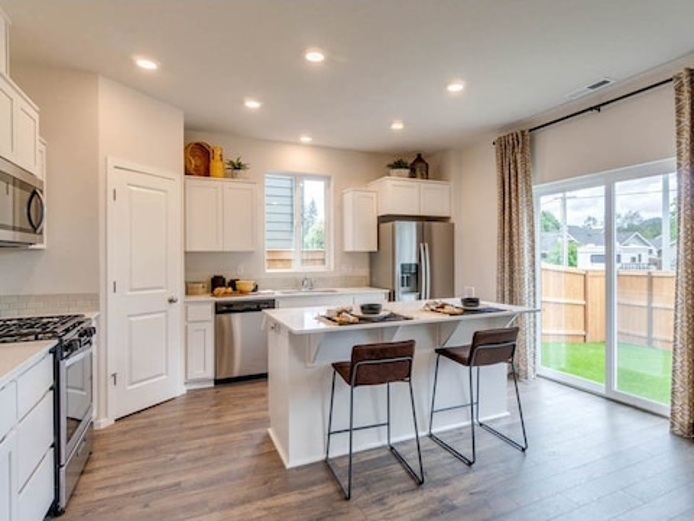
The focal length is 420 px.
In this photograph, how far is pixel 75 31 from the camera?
2845 millimetres

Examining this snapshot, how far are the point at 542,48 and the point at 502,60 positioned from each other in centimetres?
29

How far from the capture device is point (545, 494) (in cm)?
238

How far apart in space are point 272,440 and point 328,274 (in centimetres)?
286

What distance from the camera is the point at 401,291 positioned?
5.30 m

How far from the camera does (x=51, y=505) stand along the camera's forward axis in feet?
7.58

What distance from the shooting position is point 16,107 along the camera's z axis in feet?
8.55

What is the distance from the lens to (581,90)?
142 inches

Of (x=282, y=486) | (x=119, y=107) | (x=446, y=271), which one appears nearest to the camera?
(x=282, y=486)

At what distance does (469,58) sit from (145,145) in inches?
115

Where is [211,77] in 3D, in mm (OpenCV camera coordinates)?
(-1106, -1508, 3513)

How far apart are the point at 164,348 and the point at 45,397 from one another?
6.26 ft

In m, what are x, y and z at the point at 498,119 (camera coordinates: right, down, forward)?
(1.65, -1.53, 4.45)

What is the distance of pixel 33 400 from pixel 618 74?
4435 mm

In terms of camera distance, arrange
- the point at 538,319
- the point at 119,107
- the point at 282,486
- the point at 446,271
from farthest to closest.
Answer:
the point at 446,271
the point at 538,319
the point at 119,107
the point at 282,486

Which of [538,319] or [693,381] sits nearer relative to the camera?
[693,381]

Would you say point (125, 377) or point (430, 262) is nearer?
point (125, 377)

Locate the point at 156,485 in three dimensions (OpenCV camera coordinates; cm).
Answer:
(-115, 137, 262)

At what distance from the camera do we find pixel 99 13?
2644 millimetres

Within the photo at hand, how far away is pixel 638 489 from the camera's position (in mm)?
2387

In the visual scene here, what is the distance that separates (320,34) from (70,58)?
1943mm

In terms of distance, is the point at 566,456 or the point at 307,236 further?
the point at 307,236

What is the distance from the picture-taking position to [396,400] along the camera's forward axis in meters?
3.12
